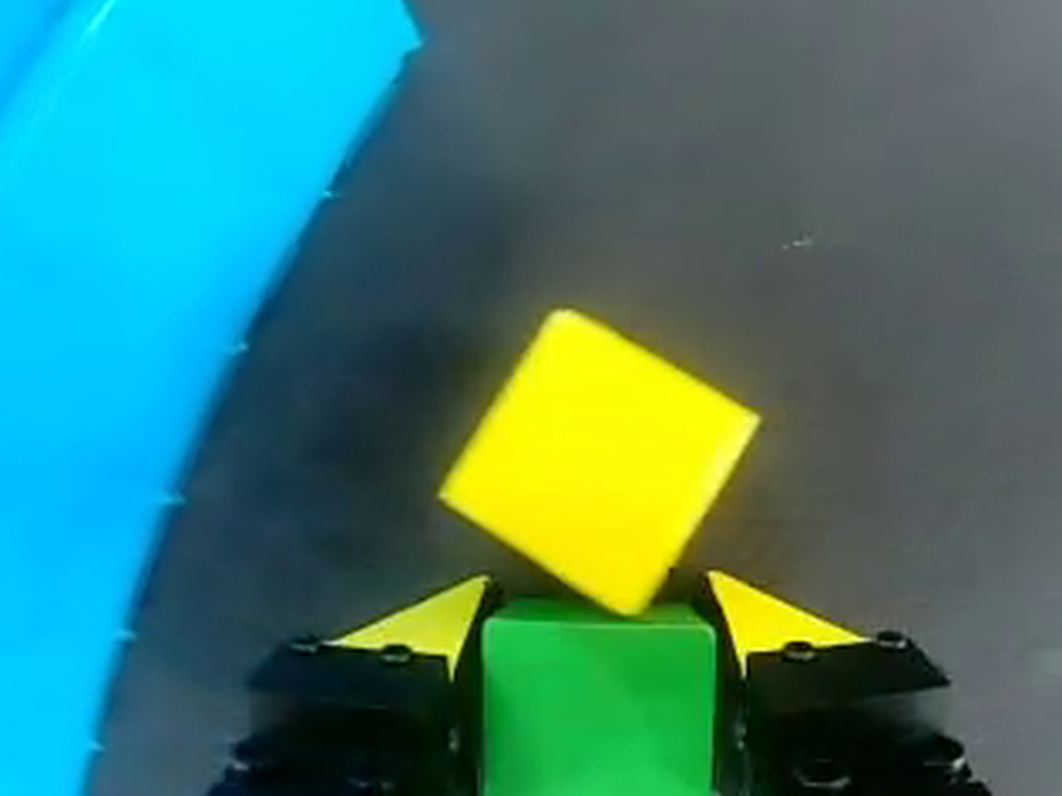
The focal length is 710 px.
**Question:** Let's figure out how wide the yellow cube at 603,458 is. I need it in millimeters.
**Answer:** roughly 29 mm

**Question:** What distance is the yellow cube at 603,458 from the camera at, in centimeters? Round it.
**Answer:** roughly 8 cm

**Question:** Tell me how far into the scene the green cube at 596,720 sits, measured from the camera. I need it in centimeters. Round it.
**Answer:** roughly 9 cm

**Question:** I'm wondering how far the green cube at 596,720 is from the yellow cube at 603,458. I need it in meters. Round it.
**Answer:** roughly 0.04 m

